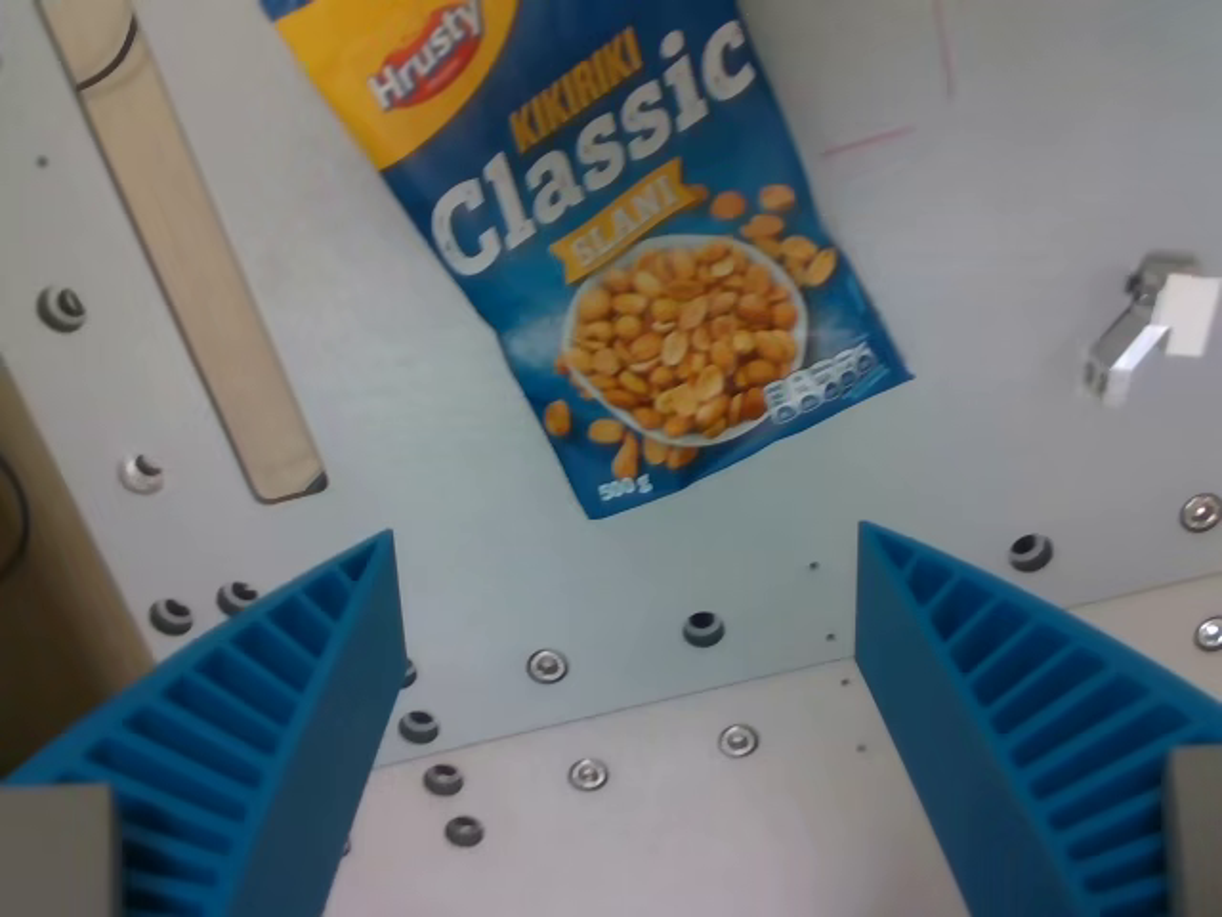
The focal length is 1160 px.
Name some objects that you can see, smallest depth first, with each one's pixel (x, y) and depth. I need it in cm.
blue peanut bag: [619, 190], 38.9 cm
wooden strip: [130, 113], 41.2 cm
metal latch: [1171, 297], 42.6 cm

